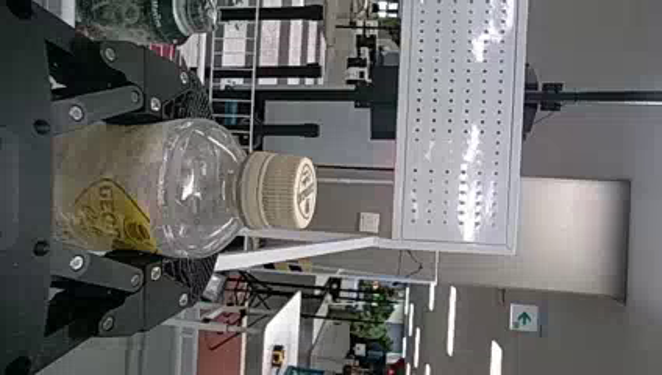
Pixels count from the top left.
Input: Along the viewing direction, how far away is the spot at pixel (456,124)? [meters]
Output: Around 0.534 meters.
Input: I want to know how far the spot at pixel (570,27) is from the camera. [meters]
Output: It's about 2.526 meters away.
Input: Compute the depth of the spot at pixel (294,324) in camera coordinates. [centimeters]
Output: Depth: 175.5 centimeters.
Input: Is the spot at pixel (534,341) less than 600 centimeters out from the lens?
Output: Yes.
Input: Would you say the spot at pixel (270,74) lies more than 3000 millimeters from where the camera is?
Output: No.
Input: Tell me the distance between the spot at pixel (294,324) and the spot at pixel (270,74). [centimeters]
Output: I get 132.1 centimeters.
